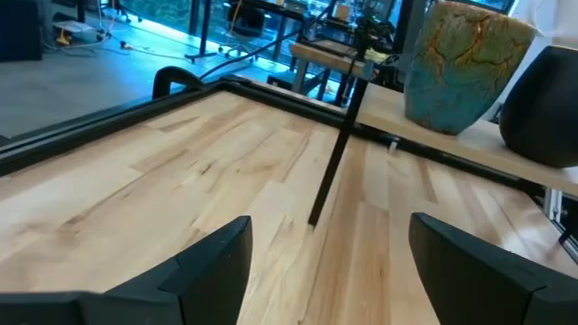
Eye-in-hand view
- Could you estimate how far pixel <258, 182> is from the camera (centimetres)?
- 45.0 cm
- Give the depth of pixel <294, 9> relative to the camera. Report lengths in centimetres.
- 373.6 cm
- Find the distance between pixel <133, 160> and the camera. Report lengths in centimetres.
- 42.1 cm
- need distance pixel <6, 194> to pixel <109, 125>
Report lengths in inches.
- 6.7 in
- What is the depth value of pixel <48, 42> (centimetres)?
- 318.8 cm
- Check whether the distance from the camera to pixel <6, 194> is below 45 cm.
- Yes
